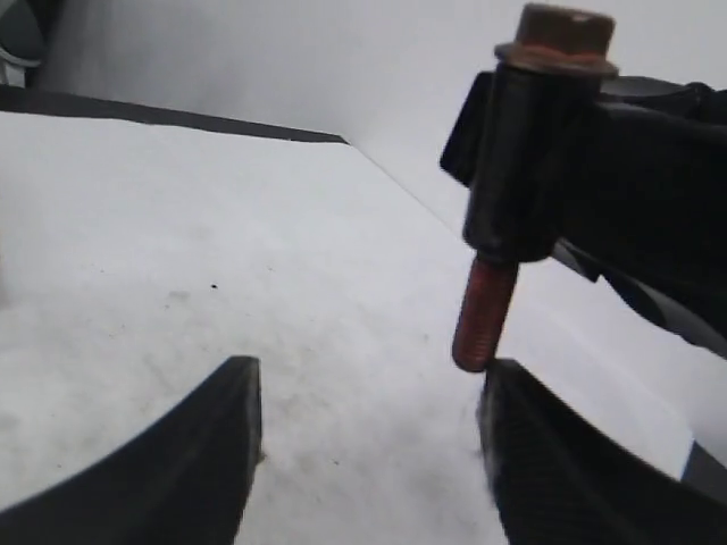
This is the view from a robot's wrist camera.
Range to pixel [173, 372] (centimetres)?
33.3
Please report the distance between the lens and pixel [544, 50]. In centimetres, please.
9.3
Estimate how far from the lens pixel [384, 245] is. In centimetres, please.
64.1
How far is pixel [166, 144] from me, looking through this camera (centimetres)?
56.4
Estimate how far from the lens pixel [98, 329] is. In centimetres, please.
32.9
